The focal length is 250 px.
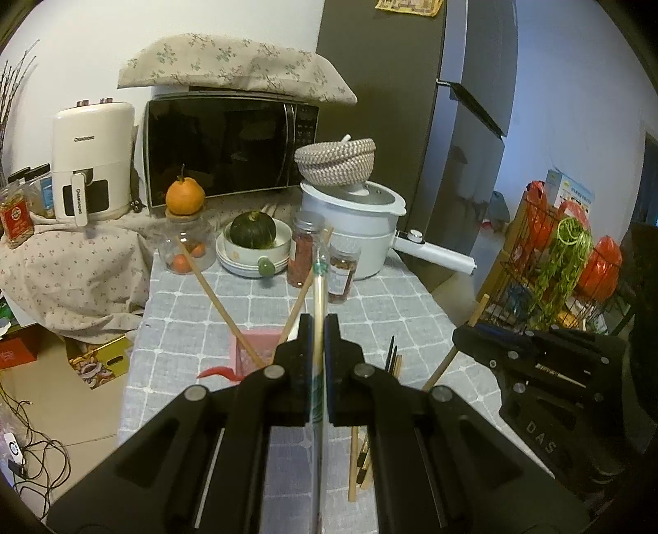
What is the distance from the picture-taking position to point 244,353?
287mm

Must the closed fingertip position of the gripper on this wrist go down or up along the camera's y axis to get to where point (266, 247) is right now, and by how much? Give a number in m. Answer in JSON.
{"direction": "up", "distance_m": 0.057}

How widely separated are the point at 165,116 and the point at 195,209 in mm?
216

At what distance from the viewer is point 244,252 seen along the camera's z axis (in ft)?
1.540

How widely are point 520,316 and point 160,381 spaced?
2.480 ft

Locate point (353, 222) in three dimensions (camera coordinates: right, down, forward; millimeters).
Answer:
(65, -68, 466)

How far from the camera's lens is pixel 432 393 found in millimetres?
63

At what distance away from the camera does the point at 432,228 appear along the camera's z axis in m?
0.683

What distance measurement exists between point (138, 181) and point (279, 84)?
432mm

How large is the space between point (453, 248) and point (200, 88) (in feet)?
3.418

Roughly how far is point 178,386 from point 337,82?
2.421ft

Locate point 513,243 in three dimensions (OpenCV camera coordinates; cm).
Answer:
(87.3, -6.7, 87.7)

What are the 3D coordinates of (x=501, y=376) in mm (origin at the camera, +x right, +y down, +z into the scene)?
(94, 60, 94)

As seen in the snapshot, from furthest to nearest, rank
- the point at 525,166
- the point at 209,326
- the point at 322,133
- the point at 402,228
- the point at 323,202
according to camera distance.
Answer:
the point at 525,166, the point at 322,133, the point at 402,228, the point at 323,202, the point at 209,326

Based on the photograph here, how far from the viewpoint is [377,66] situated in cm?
60.8

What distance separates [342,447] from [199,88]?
66.5 cm

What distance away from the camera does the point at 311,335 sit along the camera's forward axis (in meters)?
0.102

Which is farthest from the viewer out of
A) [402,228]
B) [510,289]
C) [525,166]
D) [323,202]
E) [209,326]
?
[525,166]

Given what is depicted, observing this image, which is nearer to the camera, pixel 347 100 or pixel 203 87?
pixel 203 87

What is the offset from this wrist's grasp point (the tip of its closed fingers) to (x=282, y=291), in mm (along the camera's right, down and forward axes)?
(-70, 30, 363)

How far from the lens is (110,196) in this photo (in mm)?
428

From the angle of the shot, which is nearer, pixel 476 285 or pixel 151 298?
pixel 151 298

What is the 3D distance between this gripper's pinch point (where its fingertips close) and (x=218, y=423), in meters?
0.077

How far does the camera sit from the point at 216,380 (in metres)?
0.298

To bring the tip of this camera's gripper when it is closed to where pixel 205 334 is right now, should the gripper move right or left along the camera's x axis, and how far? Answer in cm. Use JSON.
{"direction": "left", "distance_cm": 18.1}

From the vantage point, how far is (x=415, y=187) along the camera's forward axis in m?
0.653

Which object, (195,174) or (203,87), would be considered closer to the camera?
(203,87)
